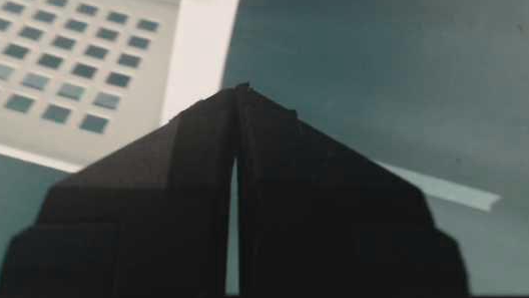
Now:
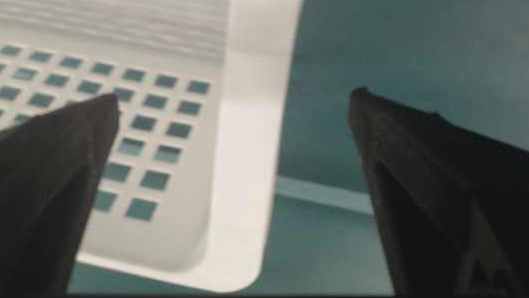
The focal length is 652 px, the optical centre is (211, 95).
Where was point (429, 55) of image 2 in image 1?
[356, 10]
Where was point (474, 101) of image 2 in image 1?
[391, 54]
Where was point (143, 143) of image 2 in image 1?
[96, 69]
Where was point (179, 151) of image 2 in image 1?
[129, 78]
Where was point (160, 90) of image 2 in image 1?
[112, 25]
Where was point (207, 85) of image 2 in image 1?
[157, 24]
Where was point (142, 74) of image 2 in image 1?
[95, 10]
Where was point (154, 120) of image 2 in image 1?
[106, 50]
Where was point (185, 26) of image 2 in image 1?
out of view
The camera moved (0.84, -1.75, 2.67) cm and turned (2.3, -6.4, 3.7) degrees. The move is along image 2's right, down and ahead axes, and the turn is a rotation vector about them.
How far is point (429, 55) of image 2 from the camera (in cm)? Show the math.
Same point in image 1: (356, 10)
Lens distortion: small
Corrected for the turn = (356, 10) rotated by (-2.3, 6.4, -3.7) degrees = (429, 22)
Disparity in y = 22 − 55 = -33 px
Pixels from centre = 22 − 95 = -73 px
Depth = (focal length × move down − pixels from centre × move ahead) ÷ disparity = (652 × (-1.75) − (-73) × 2.67) ÷ (-33) = (-1141 − (-194.91)) ÷ (-33) = -946.09 ÷ (-33) = 28.7 cm
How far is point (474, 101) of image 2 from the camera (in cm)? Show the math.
Same point in image 1: (391, 54)
Lens distortion: small
Corrected for the turn = (391, 54) rotated by (-2.3, 6.4, -3.7) degrees = (469, 65)
Disparity in y = 65 − 101 = -36 px
Pixels from centre = 65 − 95 = -30 px
Depth = (focal length × move down − pixels from centre × move ahead) ÷ disparity = (652 × (-1.75) − (-30) × 2.67) ÷ (-36) = (-1141 − (-80.1)) ÷ (-36) = -1060.9 ÷ (-36) = 29.5 cm
